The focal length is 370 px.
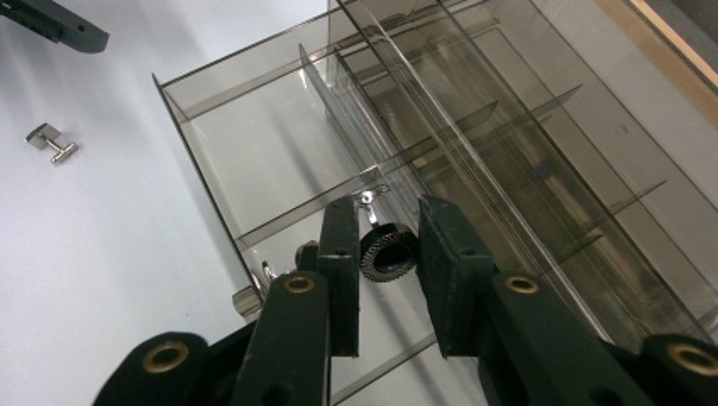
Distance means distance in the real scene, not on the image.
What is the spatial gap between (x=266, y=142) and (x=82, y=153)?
0.389ft

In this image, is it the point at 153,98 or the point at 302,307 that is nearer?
the point at 302,307

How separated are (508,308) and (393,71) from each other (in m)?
0.123

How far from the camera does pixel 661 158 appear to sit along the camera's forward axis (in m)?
0.202

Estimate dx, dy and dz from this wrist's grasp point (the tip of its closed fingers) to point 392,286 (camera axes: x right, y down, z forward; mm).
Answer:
(12, 45, 112)

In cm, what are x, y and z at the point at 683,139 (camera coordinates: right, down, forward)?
(24.6, -4.8, 27.6)

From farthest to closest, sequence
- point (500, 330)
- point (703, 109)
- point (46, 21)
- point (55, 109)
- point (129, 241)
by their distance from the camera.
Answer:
point (703, 109)
point (55, 109)
point (129, 241)
point (46, 21)
point (500, 330)

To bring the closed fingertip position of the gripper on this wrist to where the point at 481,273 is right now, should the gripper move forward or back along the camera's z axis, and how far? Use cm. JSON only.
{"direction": "back", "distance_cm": 4.0}

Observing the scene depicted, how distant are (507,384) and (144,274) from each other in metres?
0.216

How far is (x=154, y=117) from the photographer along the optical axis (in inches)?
9.87

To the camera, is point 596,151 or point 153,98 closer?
point 596,151

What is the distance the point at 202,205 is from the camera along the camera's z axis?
0.232 m

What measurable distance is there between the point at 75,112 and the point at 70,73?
1.30 inches

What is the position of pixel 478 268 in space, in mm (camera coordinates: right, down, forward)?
(24, 13, 73)

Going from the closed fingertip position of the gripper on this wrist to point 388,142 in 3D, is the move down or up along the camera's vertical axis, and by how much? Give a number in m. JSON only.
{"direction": "up", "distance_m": 0.037}

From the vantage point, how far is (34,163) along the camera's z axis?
23.3 centimetres

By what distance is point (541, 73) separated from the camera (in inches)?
9.29

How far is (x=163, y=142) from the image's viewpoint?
0.803 feet

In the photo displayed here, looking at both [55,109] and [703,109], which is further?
[703,109]

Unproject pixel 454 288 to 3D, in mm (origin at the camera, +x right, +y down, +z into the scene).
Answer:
(19, 17, 74)

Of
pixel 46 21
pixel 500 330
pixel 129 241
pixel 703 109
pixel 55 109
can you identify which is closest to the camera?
pixel 500 330

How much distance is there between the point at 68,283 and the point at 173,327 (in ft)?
0.220

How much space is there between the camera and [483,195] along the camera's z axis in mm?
141

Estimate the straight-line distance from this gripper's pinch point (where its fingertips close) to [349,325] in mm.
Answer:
41

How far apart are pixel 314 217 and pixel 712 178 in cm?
28.8

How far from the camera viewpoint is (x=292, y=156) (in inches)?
9.78

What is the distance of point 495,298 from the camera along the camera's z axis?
2.64 inches
